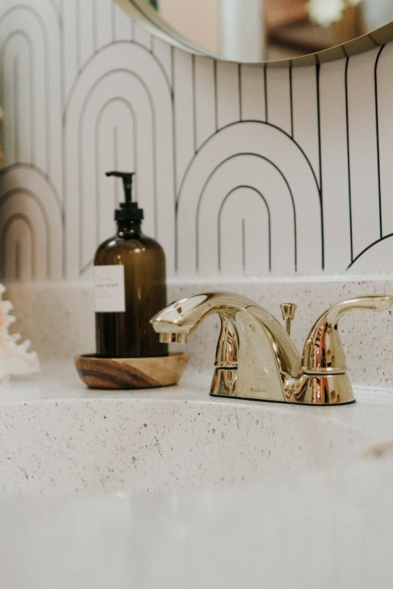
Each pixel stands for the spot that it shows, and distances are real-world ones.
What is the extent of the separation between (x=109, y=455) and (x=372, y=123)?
15.7 inches

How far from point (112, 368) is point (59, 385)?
93 millimetres

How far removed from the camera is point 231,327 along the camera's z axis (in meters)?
0.71

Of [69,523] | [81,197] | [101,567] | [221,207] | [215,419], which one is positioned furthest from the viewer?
[81,197]

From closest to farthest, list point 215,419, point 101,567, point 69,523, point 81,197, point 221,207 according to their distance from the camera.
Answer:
point 101,567
point 69,523
point 215,419
point 221,207
point 81,197

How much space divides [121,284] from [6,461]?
21 centimetres

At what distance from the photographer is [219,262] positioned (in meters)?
0.85

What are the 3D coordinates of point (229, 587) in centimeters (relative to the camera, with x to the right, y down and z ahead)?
(1, 10, 28)

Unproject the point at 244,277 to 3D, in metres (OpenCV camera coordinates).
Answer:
(0.05, -0.02, 0.83)

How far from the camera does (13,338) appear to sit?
918 mm

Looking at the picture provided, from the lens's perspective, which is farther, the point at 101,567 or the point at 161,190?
the point at 161,190

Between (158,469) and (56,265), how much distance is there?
44cm

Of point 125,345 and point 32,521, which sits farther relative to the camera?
point 125,345

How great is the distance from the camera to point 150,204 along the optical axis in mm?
927

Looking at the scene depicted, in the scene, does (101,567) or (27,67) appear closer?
(101,567)

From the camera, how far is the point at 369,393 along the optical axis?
0.70m

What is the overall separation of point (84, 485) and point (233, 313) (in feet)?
0.66

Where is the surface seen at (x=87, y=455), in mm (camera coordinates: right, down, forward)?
(-99, 145, 707)

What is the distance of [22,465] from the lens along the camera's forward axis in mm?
699

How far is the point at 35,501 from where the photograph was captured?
0.39 meters

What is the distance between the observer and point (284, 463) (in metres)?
0.62

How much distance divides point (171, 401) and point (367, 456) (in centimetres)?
29

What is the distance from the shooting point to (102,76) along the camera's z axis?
0.98 metres
